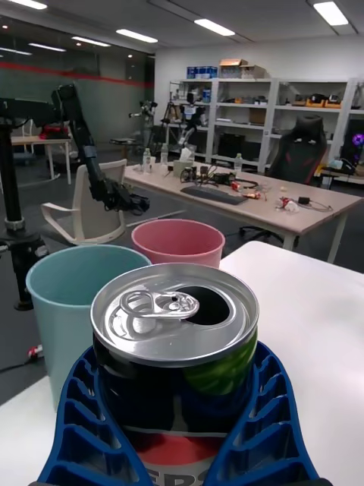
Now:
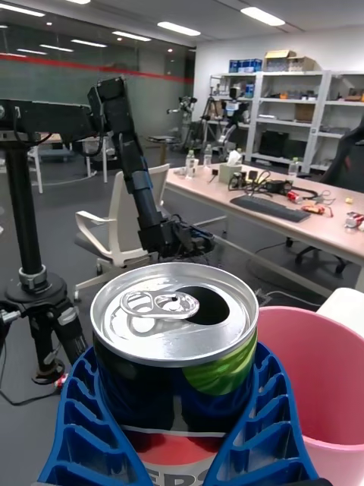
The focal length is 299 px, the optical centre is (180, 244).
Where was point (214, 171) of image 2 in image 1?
[169, 168]
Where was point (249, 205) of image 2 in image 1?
[196, 193]
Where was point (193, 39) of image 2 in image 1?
[152, 46]
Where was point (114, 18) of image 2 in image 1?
[73, 24]
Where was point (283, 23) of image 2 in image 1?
[233, 33]
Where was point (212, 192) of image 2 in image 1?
[166, 184]
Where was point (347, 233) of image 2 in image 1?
[276, 212]
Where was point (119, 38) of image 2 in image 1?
[78, 43]
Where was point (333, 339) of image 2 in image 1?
[202, 234]
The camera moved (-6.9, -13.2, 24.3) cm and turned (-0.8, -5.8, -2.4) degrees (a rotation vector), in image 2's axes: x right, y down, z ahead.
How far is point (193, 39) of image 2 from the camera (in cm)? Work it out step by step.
In image 1: (152, 46)
Lens distortion: small
Corrected for the turn = (152, 46) rotated by (0.8, 5.8, 2.4) degrees = (191, 40)
Parallax in x = 191 - 193 = -2 px, too small to triangulate
Estimated depth: about 715.5 cm
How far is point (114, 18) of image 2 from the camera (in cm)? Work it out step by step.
In image 1: (73, 24)
Lens distortion: small
Corrected for the turn = (73, 24) rotated by (0.8, 5.8, 2.4) degrees = (114, 20)
Parallax in y = 20 - 18 = 2 px, too small to triangulate
Estimated depth: about 607.3 cm
